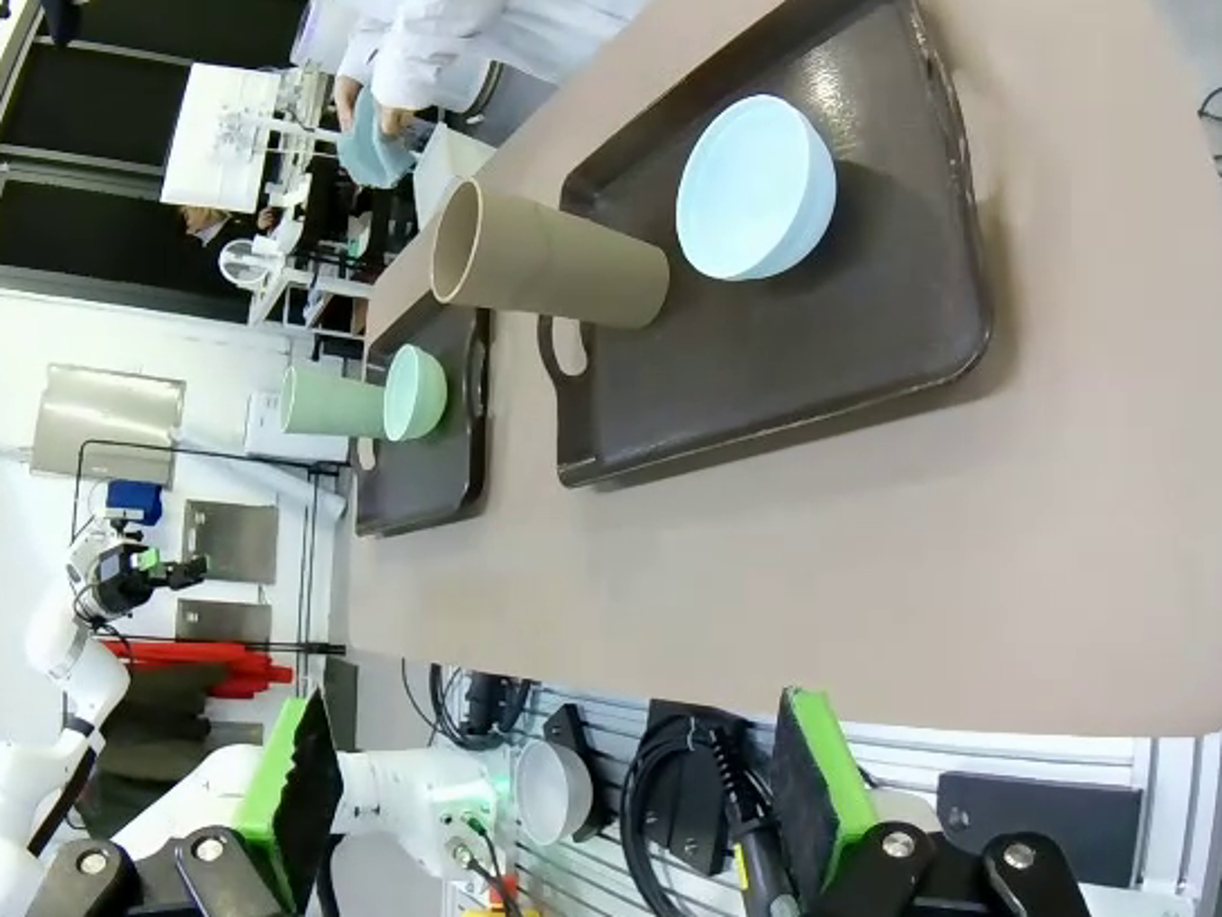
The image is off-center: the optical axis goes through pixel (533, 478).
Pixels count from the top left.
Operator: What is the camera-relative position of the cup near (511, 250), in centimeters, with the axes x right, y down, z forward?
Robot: (-1.6, -14.7, 51.6)
